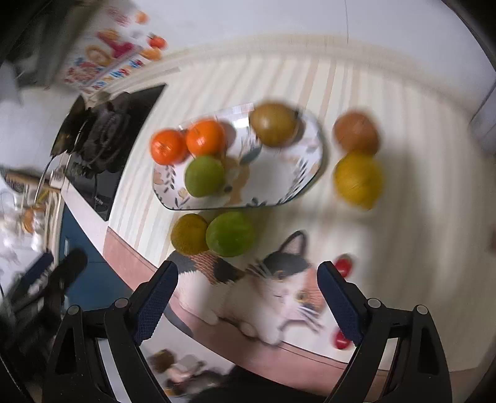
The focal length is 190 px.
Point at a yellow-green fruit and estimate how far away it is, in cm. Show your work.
Location: (190, 234)
Edge pixels: (188, 214), (189, 255)
Apparent size = sqrt((189 - 188)**2 + (255 - 214)**2) = 41 px
True size ~ 5.5 cm
Distance from the camera = focal length * true size / apparent size = 190 * 5.5 / 41 = 25.5 cm
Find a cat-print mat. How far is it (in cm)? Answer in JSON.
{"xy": [273, 288], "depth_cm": 23.3}
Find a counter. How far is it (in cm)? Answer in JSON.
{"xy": [403, 217], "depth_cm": 18.6}
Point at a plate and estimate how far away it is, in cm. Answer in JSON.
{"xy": [279, 174], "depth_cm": 24.7}
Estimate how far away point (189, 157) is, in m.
0.307
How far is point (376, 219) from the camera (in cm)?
20.1
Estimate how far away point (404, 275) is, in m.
0.173
